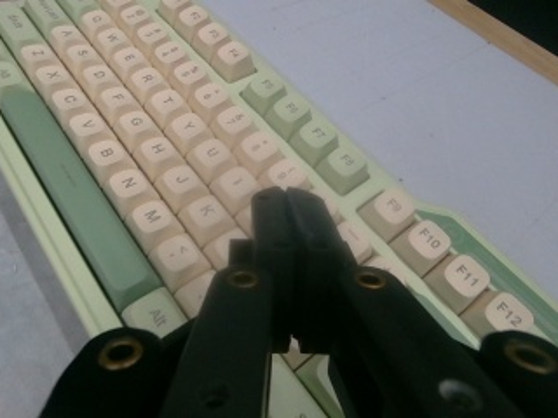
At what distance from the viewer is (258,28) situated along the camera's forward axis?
285mm

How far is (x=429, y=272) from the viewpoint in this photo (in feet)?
0.510

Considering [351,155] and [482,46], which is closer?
[351,155]

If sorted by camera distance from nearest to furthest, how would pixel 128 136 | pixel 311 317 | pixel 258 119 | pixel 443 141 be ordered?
1. pixel 311 317
2. pixel 128 136
3. pixel 258 119
4. pixel 443 141

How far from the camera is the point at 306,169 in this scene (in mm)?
173

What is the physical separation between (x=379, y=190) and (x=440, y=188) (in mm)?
73

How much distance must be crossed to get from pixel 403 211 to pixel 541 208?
0.433ft

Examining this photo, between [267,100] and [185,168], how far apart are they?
2.19 inches

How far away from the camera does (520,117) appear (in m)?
0.288

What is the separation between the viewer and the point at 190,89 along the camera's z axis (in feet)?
0.604

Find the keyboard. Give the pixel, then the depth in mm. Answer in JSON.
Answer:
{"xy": [145, 131], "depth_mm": 166}

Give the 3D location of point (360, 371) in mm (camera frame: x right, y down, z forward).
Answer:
(14, 28, 67)

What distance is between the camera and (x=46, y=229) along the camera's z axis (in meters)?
0.141

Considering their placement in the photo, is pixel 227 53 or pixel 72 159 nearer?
pixel 72 159

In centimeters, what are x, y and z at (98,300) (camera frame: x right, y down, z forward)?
(-6.4, 3.3, 13.0)

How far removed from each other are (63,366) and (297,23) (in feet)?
0.918

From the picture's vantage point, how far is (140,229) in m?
0.140

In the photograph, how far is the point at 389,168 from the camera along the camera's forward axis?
230 mm
